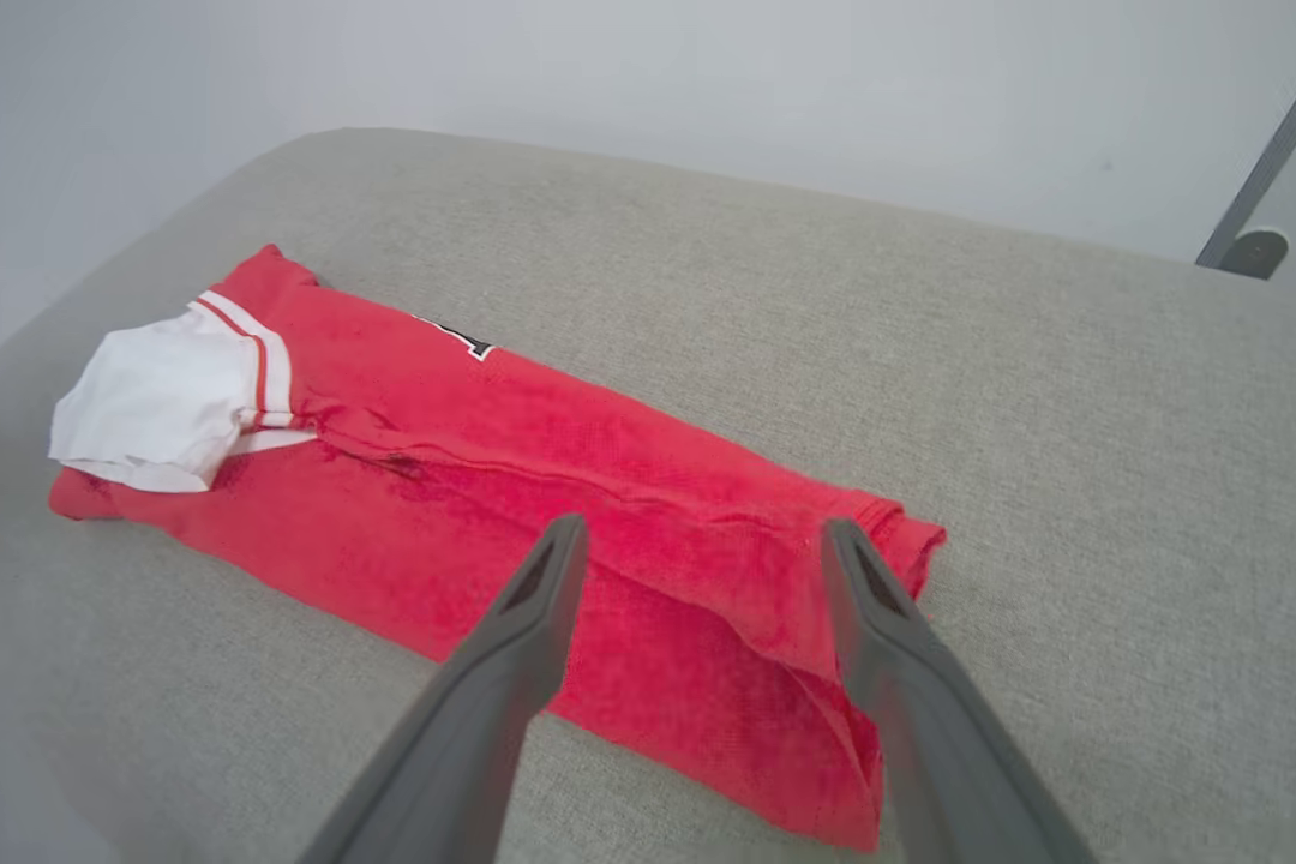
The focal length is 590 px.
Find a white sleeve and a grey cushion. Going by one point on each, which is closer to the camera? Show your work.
White sleeve: at (155, 412), depth ≈ 28.3 cm
Grey cushion: at (1169, 436), depth ≈ 25.3 cm
Compare the depths: 25.3 < 28.3
Closer to the camera: grey cushion
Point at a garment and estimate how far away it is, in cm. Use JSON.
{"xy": [353, 451], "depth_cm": 27.6}
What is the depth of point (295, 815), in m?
0.217
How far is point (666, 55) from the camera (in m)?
0.566
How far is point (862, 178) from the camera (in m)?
0.580
